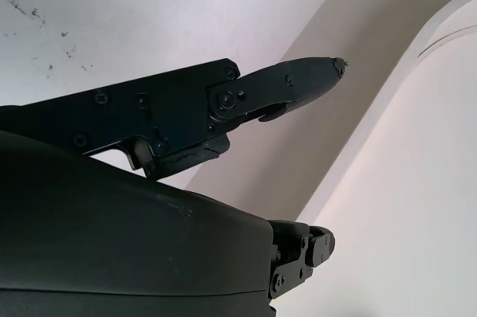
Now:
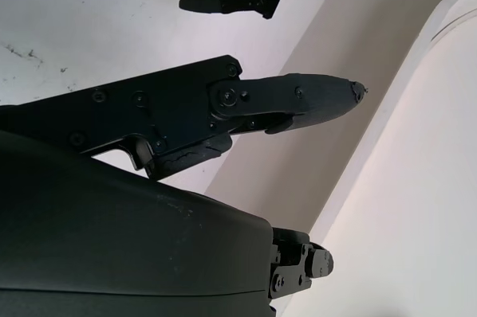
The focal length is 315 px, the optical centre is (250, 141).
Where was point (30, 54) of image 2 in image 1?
[33, 13]
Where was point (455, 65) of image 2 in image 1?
[440, 80]
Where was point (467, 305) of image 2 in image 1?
[435, 310]
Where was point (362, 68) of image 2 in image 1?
[352, 75]
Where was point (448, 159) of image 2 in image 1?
[427, 169]
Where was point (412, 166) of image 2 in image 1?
[393, 174]
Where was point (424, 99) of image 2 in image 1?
[409, 110]
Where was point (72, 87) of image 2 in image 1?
[71, 54]
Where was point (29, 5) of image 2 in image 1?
out of view
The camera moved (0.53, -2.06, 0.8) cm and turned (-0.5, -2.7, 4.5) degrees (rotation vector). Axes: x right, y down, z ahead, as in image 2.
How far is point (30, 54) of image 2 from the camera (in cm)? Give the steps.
Same point in image 1: (33, 13)
Lens distortion: small
With the camera's turn undone = (33, 13) rotated by (0.5, 2.7, -4.5) degrees = (44, 30)
Parallax in y = 30 − 54 = -24 px
Pixels from centre = 30 − 141 = -111 px
Depth = (focal length × move down − pixels from centre × move ahead) / parallax = (315 × (-2.06) − (-111) × 0.8) / (-24) = (-648.9 − (-88.8)) / (-24) = -560.1 / (-24) = 23.3 cm
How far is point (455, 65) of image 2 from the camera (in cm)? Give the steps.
Same point in image 1: (440, 80)
Lens distortion: small
With the camera's turn undone = (440, 80) rotated by (0.5, 2.7, -4.5) degrees = (456, 59)
Parallax in y = 59 − 65 = -6 px, too small to triangulate
Estimated depth ≈ 102.8 cm
